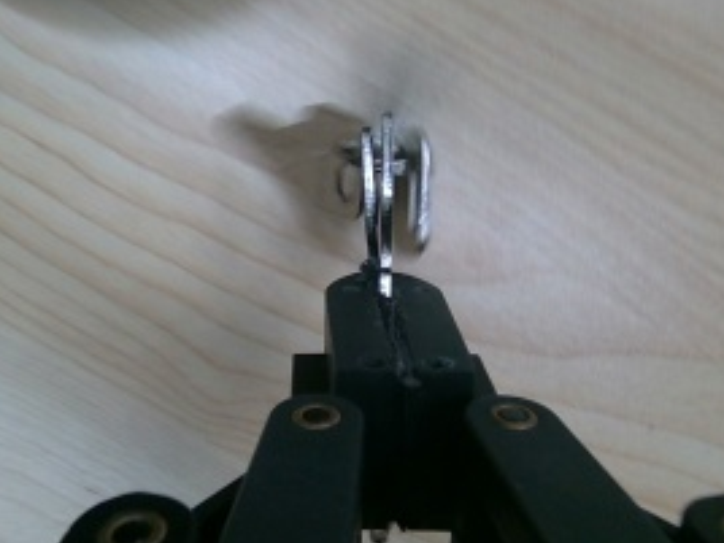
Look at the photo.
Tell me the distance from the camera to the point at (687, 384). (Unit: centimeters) 16.9
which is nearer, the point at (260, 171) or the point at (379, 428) point at (379, 428)
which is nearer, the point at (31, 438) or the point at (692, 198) point at (31, 438)
